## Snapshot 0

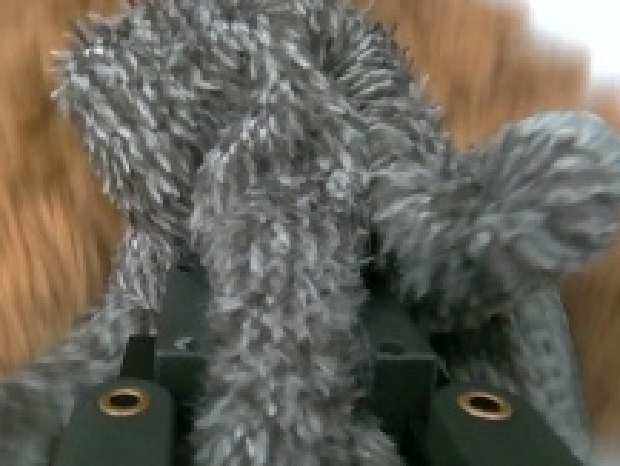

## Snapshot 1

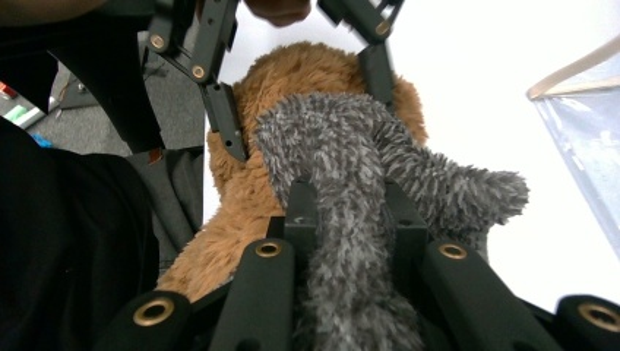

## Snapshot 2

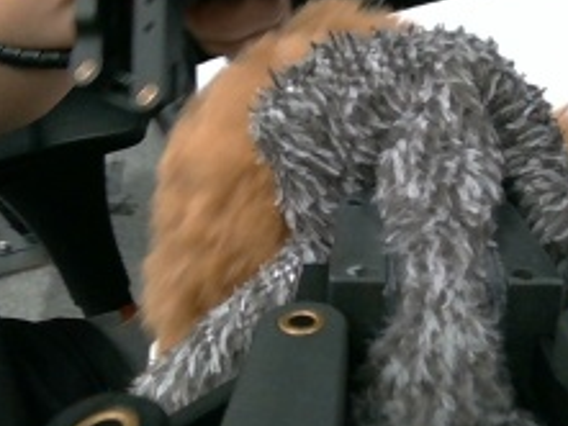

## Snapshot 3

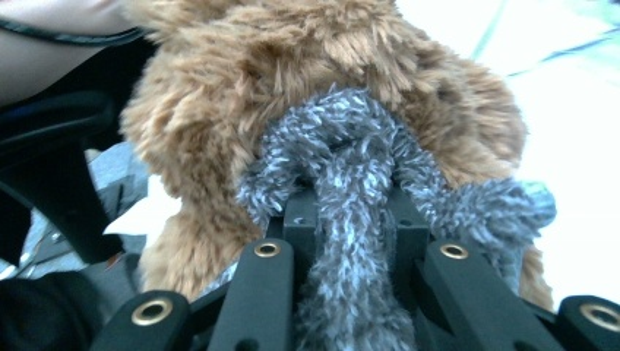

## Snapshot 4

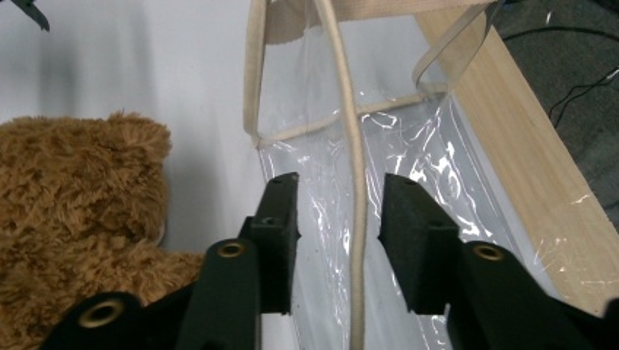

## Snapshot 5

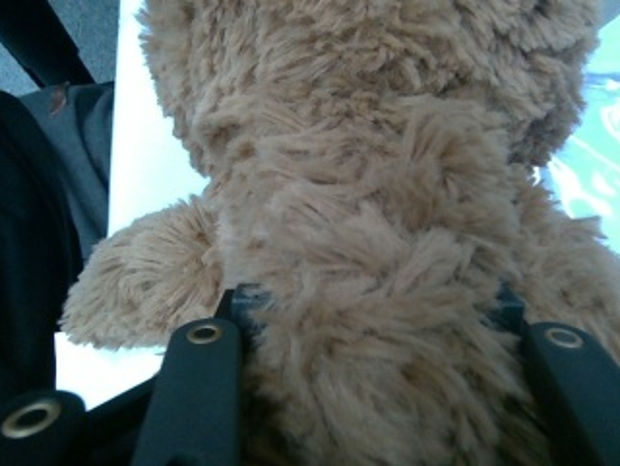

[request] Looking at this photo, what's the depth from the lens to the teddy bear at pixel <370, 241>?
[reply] approx. 3.1 in
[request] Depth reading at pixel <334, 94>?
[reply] approx. 3.3 in
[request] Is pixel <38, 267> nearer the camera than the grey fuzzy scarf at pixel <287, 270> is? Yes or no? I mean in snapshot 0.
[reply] no
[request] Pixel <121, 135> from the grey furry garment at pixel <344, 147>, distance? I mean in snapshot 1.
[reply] approx. 20.5 in
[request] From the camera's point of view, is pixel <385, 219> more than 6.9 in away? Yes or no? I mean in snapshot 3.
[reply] no
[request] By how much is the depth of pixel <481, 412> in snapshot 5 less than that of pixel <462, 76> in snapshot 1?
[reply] 9.4 in
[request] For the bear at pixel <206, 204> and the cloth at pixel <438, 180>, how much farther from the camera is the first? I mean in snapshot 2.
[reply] approx. 1.2 in
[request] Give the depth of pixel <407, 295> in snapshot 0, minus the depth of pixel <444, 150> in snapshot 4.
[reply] -8.1 in
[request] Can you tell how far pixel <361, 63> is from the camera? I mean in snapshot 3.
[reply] approx. 3.7 in
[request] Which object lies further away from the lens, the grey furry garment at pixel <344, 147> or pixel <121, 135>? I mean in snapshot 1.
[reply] pixel <121, 135>
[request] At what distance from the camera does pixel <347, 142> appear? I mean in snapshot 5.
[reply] approx. 3.3 in
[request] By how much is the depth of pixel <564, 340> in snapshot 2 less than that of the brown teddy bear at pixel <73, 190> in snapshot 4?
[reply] 5.2 in
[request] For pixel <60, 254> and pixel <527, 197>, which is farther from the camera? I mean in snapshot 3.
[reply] pixel <60, 254>
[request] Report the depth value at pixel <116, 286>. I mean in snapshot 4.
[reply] approx. 7.2 in
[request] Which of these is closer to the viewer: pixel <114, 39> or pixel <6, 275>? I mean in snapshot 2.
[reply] pixel <114, 39>
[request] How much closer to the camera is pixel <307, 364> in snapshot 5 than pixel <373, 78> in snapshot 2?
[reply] 0.9 in
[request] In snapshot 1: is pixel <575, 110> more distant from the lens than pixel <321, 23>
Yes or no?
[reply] no
